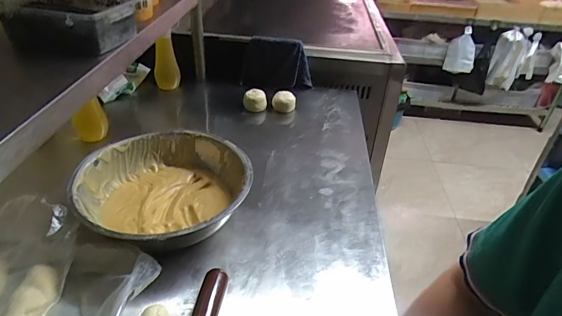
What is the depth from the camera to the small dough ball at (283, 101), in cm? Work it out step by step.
Edge pixels: (271, 101), (296, 101)
Physical span parallel to the image plane ≈ 7.6 cm
Span in pixels = 296 - 271 = 25 px
Focal length ≈ 380 px
Depth = focal length · physical span / span in pixels = 380 · 7.6 / 25 = 115.5 cm
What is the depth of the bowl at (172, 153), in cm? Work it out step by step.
Edge pixels: (68, 200), (253, 182)
Physical span parallel to the image plane ≈ 36.0 cm
Span in pixels = √((253 - 68)² + (200 - 182)²) = 186 px
Depth = focal length · physical span / span in pixels = 380 · 36.0 / 186 = 73.5 cm
